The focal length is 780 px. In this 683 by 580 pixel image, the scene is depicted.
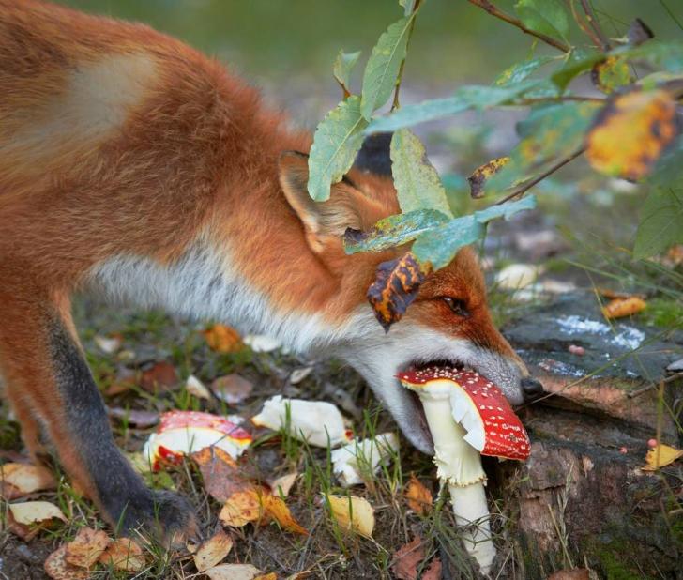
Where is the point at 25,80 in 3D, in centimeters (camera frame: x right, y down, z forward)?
(-126, -84, 312)

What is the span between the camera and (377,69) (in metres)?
2.49

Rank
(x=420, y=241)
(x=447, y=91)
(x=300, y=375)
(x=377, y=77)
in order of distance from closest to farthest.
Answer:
(x=420, y=241) < (x=377, y=77) < (x=300, y=375) < (x=447, y=91)

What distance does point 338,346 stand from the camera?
3.25 m

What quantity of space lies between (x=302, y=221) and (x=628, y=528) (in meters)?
1.62

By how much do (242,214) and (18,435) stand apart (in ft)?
5.17

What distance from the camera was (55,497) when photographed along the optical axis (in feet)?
10.3

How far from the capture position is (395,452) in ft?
10.1

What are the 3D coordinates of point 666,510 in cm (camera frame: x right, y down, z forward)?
(97, 66, 233)

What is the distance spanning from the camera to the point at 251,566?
8.74ft

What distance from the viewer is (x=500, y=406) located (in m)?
2.55

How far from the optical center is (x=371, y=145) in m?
3.81

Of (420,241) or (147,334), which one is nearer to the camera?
(420,241)

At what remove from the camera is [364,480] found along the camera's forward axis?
297cm

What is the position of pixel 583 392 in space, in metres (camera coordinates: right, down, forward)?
(0.87, 0.37, 2.80)

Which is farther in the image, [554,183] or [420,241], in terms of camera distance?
[554,183]

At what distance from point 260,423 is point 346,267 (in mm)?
825

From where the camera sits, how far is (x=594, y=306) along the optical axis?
370 cm

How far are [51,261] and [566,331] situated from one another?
2141mm

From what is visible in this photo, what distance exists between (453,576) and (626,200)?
4020 millimetres

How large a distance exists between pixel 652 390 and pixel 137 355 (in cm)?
268

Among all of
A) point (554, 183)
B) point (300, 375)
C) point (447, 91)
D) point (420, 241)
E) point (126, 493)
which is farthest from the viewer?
point (447, 91)

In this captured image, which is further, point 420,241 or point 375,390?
point 375,390
